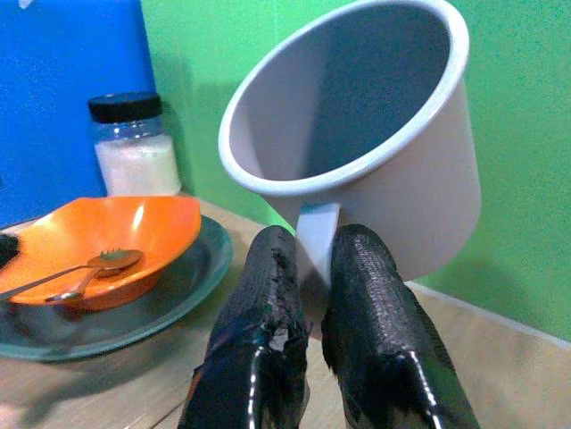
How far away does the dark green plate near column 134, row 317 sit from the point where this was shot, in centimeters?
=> 31.4 cm
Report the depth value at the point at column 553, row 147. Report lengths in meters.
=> 0.239 m
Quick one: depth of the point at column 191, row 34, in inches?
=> 17.7 in
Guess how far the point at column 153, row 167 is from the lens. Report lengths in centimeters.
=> 51.1 cm
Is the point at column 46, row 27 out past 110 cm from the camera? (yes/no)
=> no
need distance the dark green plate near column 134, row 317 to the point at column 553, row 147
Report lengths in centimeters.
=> 34.6 cm
